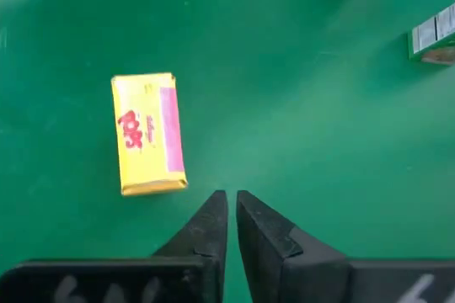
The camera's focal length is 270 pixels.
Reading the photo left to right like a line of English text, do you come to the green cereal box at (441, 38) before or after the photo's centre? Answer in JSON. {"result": "after"}
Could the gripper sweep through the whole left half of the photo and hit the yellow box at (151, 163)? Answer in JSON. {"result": "yes"}
